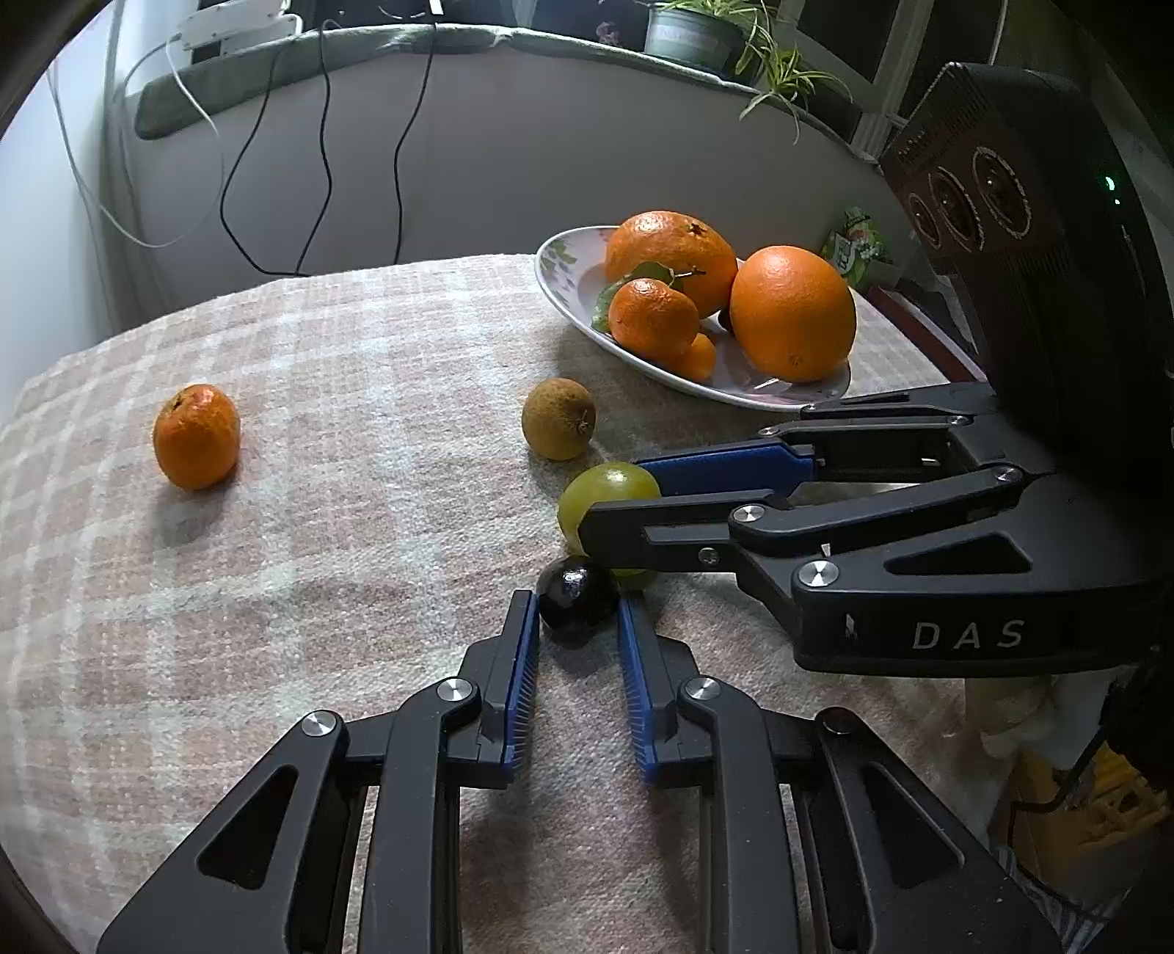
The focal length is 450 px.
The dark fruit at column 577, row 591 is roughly 2.2 centimeters across.
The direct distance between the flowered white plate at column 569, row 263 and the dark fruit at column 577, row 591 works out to 18.5 centimeters.
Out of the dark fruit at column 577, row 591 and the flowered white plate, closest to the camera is the dark fruit.
